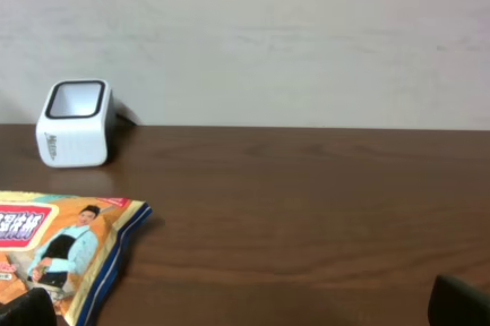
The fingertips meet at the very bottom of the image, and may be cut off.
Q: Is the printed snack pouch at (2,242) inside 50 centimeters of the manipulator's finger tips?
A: yes
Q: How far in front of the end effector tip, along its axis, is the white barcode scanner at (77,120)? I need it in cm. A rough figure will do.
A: 39
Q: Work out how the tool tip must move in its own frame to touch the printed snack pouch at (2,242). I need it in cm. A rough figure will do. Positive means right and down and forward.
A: -20, 10, 19
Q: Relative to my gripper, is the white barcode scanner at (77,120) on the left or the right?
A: left
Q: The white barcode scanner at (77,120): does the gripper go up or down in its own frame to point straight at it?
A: down
